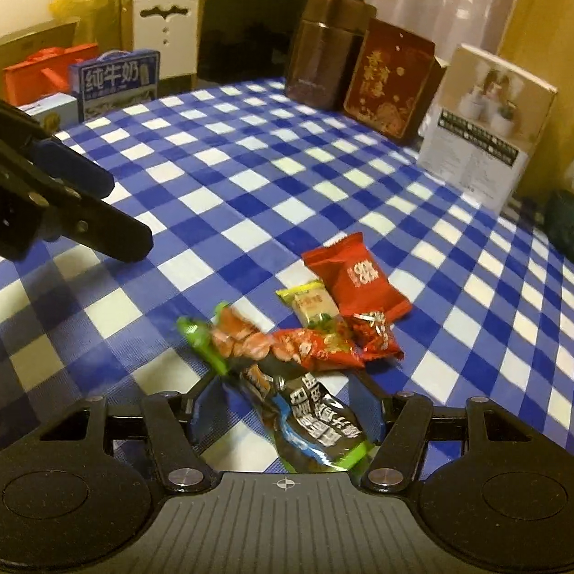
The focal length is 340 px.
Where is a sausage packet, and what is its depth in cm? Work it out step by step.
Pixel: (348, 268)
Edges: (334, 298), (379, 266)
Size in the image = √((379 − 334)² + (298 − 266)²) = 55 px
Physical size ≈ 3.5 cm
Distance = focal length × physical size ÷ size in the image = 340 × 3.5 ÷ 55 = 21.6 cm
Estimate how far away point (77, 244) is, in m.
0.209
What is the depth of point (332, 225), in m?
0.276
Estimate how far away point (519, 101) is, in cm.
26.8
